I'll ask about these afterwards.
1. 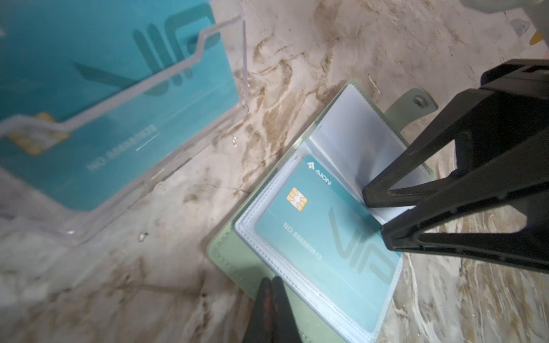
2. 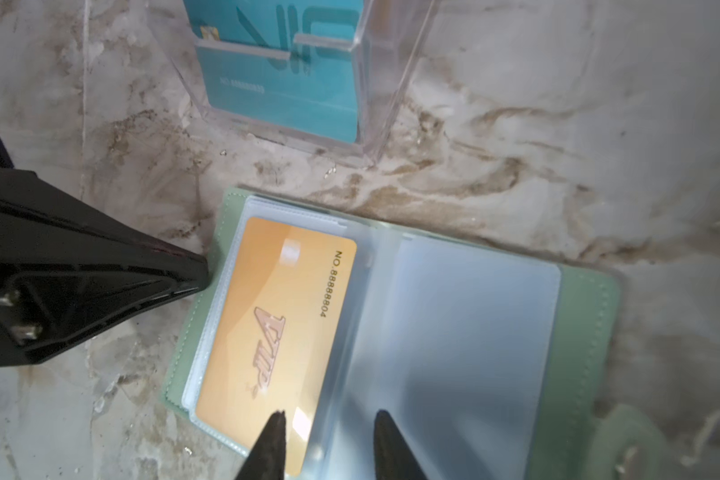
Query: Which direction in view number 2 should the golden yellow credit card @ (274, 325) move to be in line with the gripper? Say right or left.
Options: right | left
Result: right
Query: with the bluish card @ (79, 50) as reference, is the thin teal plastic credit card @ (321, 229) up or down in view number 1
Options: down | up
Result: down
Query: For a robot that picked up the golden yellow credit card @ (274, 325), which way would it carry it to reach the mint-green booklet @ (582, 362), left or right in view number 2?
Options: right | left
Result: right
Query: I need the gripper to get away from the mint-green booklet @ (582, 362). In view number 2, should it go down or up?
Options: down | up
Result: down
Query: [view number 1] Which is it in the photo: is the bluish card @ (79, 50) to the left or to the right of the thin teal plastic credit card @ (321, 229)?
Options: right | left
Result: left
